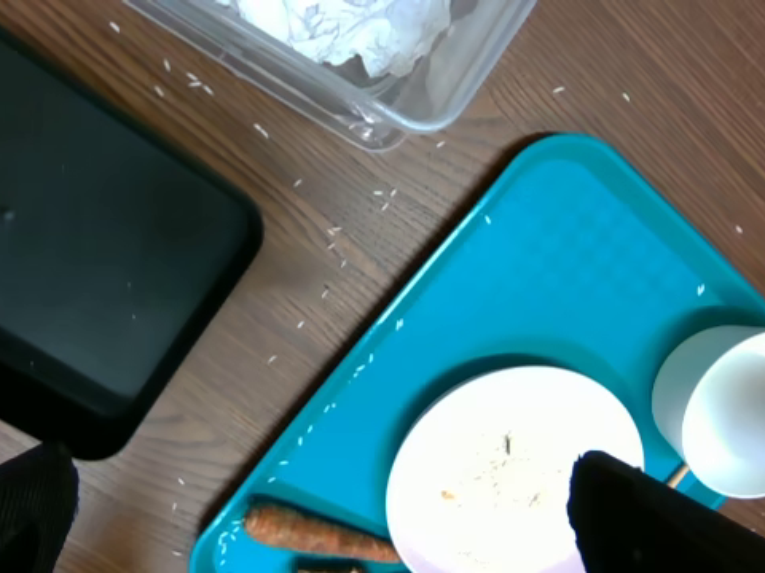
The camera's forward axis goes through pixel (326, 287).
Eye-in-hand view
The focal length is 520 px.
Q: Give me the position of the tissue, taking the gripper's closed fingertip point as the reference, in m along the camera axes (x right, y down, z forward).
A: (0.033, -0.178, 0.195)
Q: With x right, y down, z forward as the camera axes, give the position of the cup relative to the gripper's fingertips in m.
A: (0.263, 0.030, 0.225)
